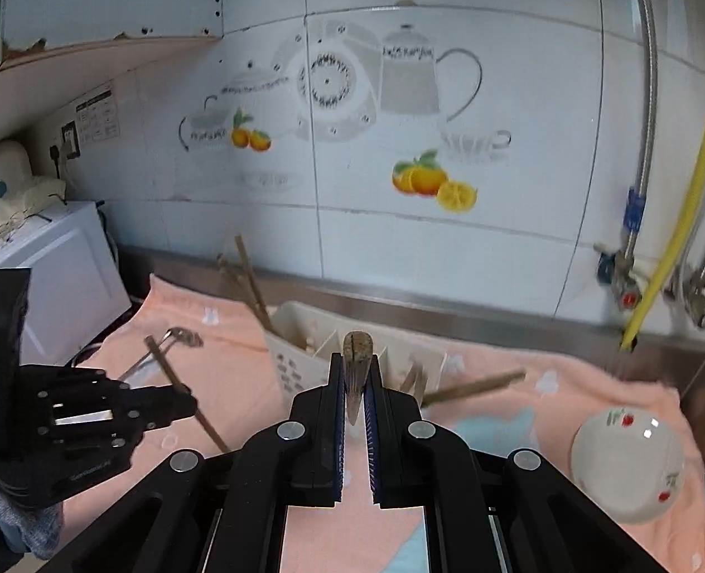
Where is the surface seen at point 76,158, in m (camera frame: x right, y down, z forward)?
(-0.646, -0.294, 0.567)

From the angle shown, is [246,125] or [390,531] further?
[246,125]

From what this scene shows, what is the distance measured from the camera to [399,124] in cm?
34.6

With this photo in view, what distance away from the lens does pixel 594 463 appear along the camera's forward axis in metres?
0.31

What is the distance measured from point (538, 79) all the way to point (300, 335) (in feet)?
1.32

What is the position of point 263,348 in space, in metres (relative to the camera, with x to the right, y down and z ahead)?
(-0.141, 0.099, 0.527)

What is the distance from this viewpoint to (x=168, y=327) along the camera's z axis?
568 millimetres

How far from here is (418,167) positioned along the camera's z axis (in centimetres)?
36.7

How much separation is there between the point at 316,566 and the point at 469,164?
0.45 m

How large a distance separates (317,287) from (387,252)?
0.372 feet

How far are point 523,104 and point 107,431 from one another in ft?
1.44

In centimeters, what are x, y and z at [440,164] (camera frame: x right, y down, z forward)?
(9.8, -13.4, 35.6)

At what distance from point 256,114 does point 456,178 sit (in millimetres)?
263

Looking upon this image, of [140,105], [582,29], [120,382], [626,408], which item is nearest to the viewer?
[120,382]

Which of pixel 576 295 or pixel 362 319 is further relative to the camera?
pixel 362 319

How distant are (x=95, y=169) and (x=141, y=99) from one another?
251mm

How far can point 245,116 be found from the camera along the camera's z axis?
0.40m

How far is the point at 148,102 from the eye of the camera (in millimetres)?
428

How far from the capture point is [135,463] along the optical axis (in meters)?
0.34

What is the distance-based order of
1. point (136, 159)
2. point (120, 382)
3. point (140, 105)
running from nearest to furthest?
1. point (120, 382)
2. point (140, 105)
3. point (136, 159)

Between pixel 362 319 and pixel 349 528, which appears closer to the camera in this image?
pixel 349 528

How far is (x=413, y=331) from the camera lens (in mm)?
458

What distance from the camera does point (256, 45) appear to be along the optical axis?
1.107 feet
